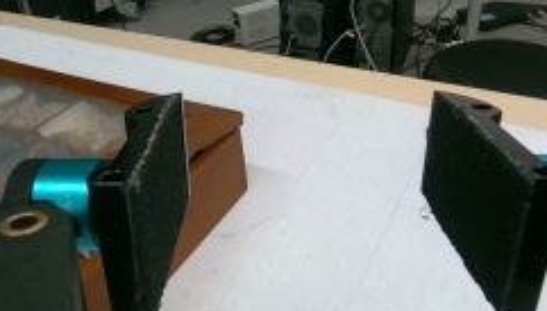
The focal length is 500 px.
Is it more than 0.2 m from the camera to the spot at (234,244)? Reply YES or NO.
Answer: YES
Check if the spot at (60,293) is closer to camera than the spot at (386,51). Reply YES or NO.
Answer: YES
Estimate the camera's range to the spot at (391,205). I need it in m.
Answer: 0.324 m
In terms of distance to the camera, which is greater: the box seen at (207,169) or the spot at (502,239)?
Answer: the box seen at (207,169)
